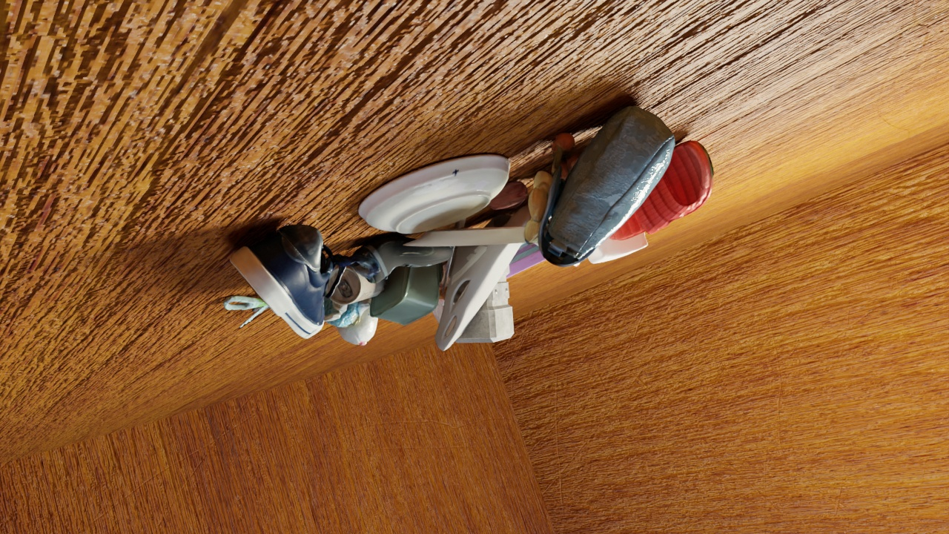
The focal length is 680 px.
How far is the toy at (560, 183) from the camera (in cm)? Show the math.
Edges: (579, 149), (546, 219)
Real span across the view ≈ 9.7 cm
Apparent span = √((579 - 546)² + (219 - 149)²) = 77 px
Depth = focal length · real span / apparent span = 680 · 9.7 / 77 = 85.7 cm
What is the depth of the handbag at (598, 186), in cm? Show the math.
Edges: (660, 119), (544, 257)
Real span across the view ≈ 19.8 cm
Apparent span = √((660 - 544)² + (257 - 119)²) = 180 px
Depth = focal length · real span / apparent span = 680 · 19.8 / 180 = 74.8 cm
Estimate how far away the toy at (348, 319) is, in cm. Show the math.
Edges: (325, 320), (377, 320)
Real span across the view ≈ 8.6 cm
Apparent span = 377 - 325 = 52 px
Depth = focal length · real span / apparent span = 680 · 8.6 / 52 = 112.5 cm
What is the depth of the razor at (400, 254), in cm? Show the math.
Edges: (360, 274), (452, 247)
Real span across the view ≈ 13.1 cm
Apparent span = √((452 - 360)² + (274 - 247)²) = 96 px
Depth = focal length · real span / apparent span = 680 · 13.1 / 96 = 92.8 cm
